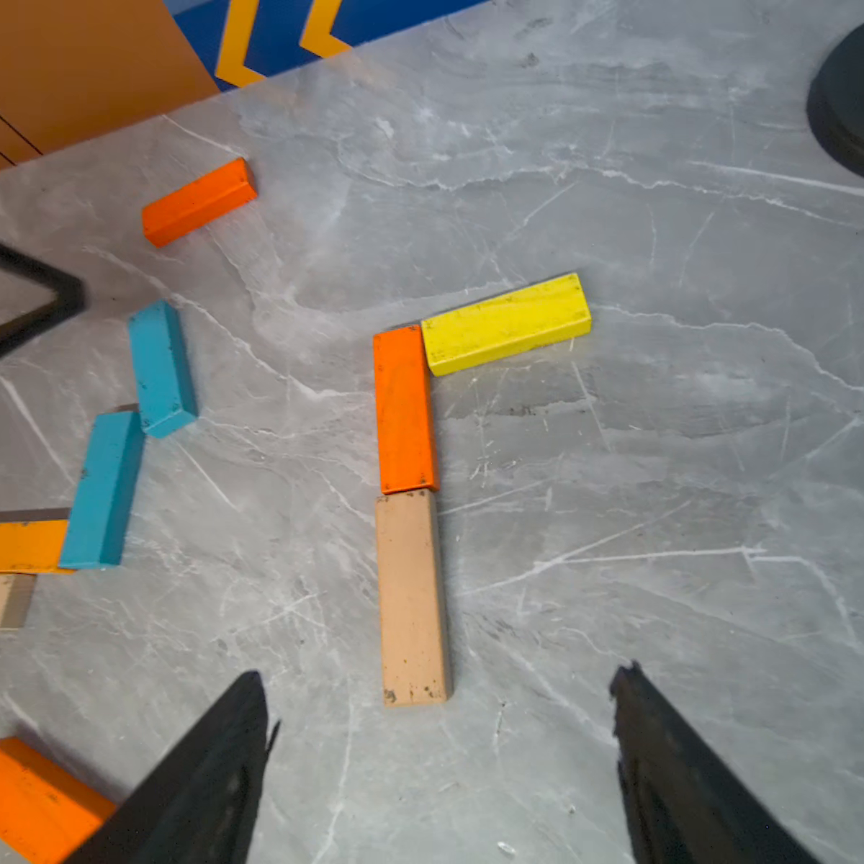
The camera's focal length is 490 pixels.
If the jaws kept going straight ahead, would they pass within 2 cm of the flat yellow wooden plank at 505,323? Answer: no
